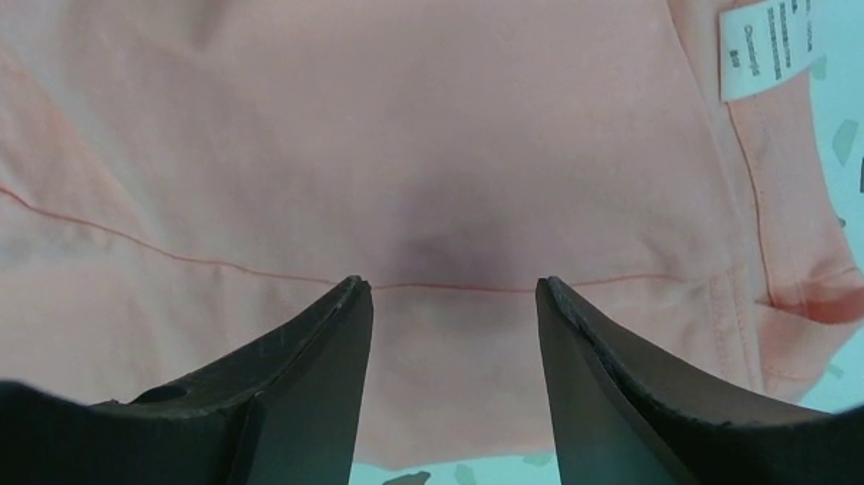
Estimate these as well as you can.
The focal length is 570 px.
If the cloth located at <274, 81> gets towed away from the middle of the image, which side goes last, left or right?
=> Right
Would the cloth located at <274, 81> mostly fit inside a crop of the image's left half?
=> Yes
